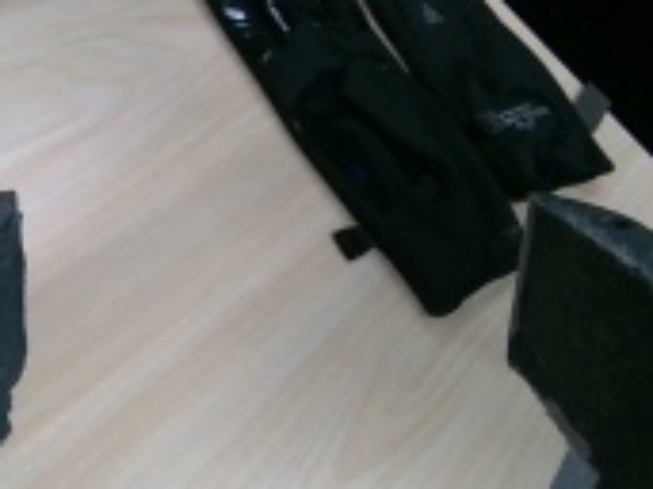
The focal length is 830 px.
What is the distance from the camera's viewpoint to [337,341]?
323mm

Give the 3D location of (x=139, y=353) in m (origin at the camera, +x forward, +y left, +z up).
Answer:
(0.270, 0.062, -0.036)

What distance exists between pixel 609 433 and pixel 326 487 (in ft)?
0.686

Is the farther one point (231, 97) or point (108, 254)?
point (231, 97)

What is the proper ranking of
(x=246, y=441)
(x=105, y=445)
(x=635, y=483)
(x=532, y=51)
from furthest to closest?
(x=532, y=51) → (x=246, y=441) → (x=105, y=445) → (x=635, y=483)

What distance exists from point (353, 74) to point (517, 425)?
171 millimetres

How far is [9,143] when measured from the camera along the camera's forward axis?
27.9 cm

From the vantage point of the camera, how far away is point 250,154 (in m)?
0.347

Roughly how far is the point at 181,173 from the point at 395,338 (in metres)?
0.108

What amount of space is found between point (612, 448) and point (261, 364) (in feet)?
0.707

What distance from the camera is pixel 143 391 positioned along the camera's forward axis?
10.41 inches

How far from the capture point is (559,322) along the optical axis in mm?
98

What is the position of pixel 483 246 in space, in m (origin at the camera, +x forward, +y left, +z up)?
(0.379, -0.067, 0.000)

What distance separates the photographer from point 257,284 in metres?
0.314

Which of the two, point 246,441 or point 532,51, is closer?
point 246,441

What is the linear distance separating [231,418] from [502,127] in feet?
0.775

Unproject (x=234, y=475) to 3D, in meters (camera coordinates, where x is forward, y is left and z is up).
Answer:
(0.270, 0.030, -0.074)

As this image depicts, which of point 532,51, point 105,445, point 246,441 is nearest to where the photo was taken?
point 105,445

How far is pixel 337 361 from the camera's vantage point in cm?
31.9

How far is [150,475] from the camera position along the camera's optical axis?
253 mm

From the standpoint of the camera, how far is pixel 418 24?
1.492 ft

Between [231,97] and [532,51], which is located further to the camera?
[532,51]
